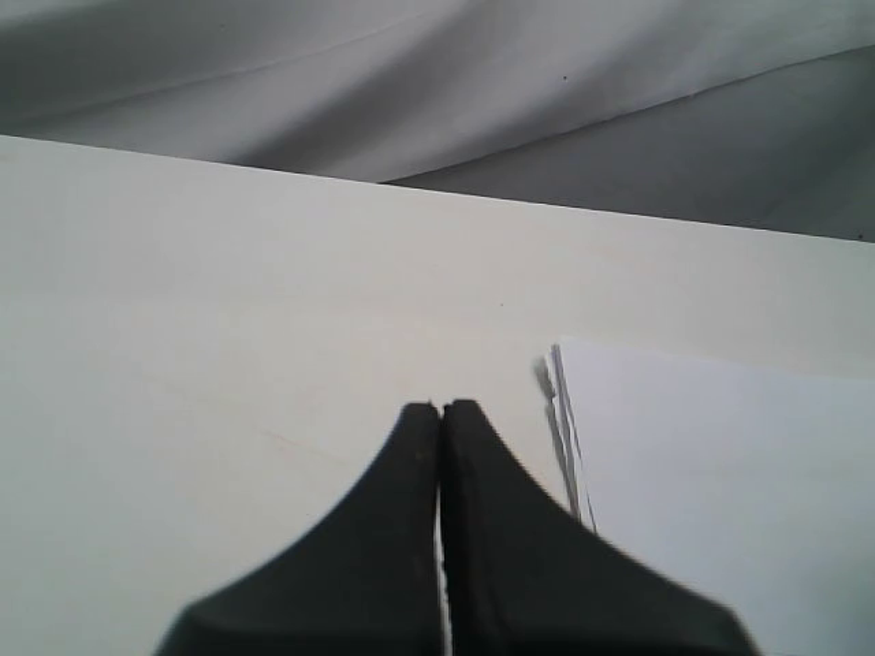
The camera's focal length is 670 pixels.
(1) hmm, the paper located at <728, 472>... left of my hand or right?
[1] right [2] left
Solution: 1
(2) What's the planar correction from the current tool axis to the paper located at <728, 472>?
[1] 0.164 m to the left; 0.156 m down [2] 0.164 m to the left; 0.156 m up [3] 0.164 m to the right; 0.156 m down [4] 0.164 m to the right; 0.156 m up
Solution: 3
